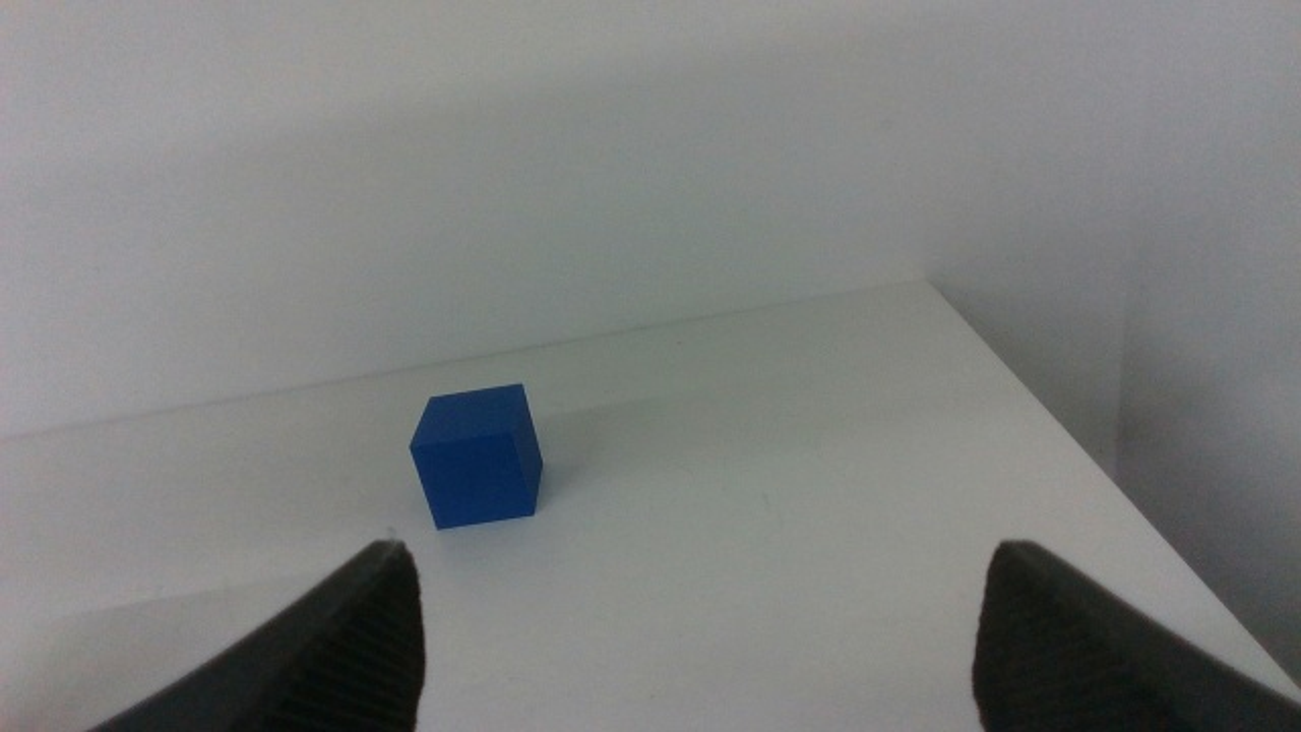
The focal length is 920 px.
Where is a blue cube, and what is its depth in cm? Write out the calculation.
Location: (476, 454)
Edges: (466, 394), (486, 520)
Span in the image = sqrt((486 - 466)**2 + (520 - 394)**2) = 128 px
Real span ~ 6.5 cm
Distance from the camera = focal length * real span / span in the image = 920 * 6.5 / 128 = 46.7 cm
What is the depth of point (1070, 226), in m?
0.657
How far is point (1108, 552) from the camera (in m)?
0.388
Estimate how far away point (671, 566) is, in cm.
41.8
